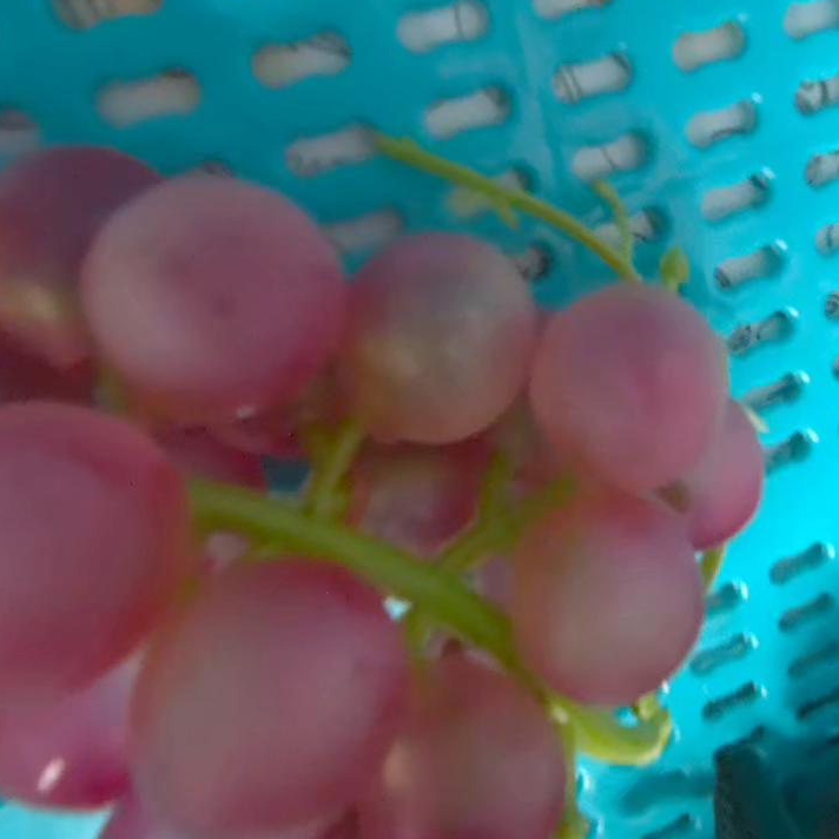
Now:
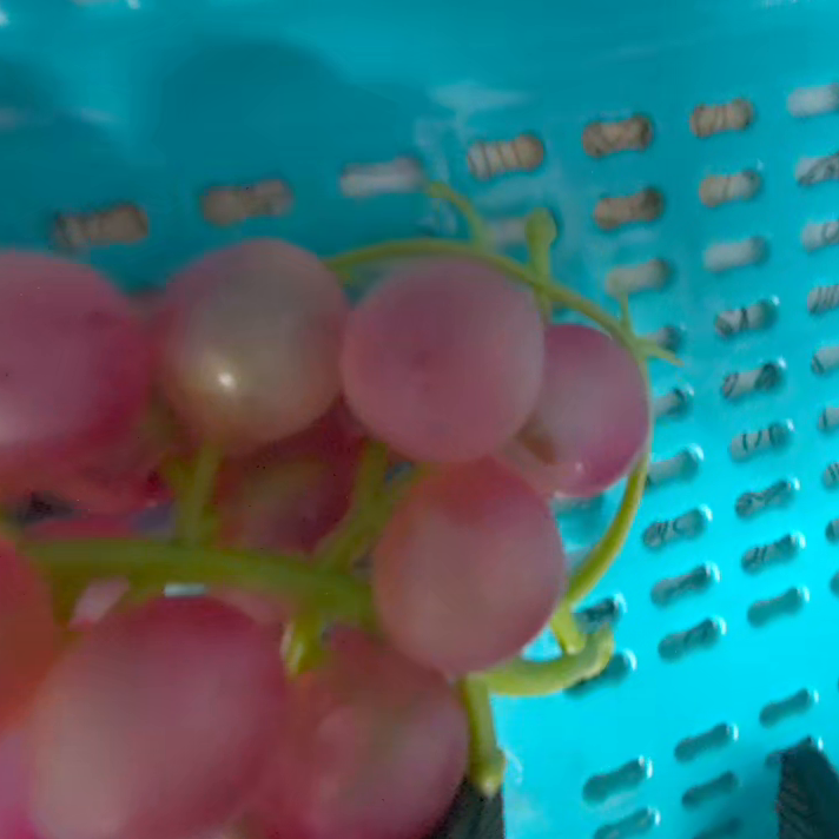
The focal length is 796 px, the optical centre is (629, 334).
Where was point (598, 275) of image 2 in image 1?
[664, 43]
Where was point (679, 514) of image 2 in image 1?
[764, 317]
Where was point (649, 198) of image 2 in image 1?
out of view
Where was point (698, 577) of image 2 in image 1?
[787, 387]
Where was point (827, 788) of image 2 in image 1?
on the gripper
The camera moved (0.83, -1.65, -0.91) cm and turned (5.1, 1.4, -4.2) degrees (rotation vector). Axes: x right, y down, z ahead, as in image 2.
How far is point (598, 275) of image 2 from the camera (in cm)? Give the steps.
In image 1: (664, 43)
Lens distortion: small, but non-square pixels can throw off triangulation
Estimated depth: about 10.8 cm
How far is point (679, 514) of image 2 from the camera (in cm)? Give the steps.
In image 1: (764, 317)
Lens distortion: small, but non-square pixels can throw off triangulation
Estimated depth: about 12.0 cm
